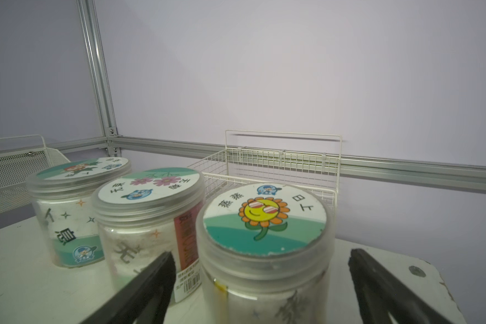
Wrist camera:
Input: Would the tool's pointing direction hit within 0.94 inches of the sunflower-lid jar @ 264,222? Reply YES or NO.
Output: YES
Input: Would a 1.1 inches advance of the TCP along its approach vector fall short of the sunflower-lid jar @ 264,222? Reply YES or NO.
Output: NO
